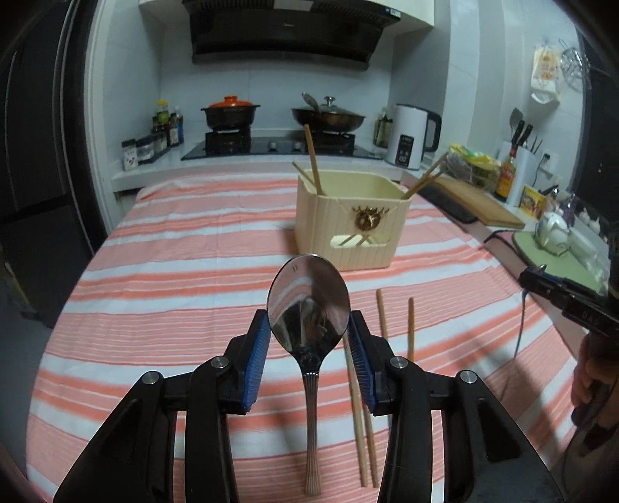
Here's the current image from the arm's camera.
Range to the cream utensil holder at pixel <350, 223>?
32.3 centimetres
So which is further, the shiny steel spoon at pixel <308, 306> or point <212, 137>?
point <212, 137>
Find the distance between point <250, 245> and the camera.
40.9 centimetres
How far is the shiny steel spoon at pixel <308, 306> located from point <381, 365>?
4.2 centimetres
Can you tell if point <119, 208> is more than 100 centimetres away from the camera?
no
